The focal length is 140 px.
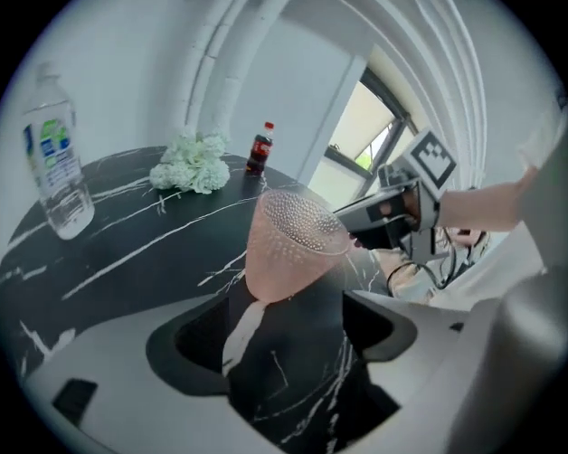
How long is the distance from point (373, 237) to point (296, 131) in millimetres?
820

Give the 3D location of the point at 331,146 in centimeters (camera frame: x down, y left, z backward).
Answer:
(-77.7, -45.8, -117.3)

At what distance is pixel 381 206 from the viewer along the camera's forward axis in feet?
0.443

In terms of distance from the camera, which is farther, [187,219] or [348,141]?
[348,141]

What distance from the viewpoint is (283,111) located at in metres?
0.636

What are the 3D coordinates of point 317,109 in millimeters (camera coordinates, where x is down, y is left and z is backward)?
(-714, -205, -667)

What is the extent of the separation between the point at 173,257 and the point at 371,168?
73.41 inches

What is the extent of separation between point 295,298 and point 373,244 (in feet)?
0.470

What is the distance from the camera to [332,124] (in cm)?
73.6

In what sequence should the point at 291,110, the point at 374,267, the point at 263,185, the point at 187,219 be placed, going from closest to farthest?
the point at 187,219, the point at 374,267, the point at 263,185, the point at 291,110

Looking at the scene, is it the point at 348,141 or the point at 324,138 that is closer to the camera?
the point at 324,138

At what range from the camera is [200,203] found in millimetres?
211

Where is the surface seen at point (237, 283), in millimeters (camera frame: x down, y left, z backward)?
(62, 51, -140)

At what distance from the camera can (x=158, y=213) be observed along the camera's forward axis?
157mm

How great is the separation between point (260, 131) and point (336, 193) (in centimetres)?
115.4

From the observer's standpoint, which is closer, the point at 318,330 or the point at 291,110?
the point at 318,330

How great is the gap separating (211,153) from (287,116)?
697 mm

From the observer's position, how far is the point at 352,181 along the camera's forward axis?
146.8 cm

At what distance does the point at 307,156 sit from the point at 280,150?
0.635ft

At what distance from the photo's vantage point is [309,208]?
13.6 centimetres

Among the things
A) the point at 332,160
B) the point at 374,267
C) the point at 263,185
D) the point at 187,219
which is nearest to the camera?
the point at 187,219

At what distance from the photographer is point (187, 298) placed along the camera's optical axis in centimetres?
10.4

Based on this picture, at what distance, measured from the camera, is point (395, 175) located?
0.137m
